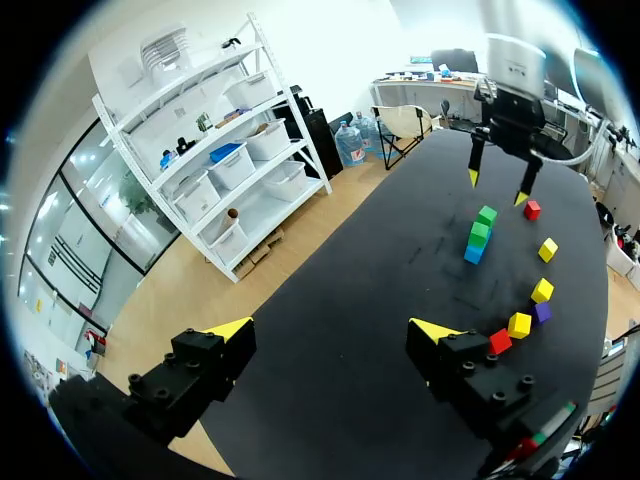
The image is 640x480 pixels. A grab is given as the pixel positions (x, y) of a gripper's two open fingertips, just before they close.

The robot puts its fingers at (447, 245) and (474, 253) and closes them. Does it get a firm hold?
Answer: No

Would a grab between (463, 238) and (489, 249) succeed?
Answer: Yes

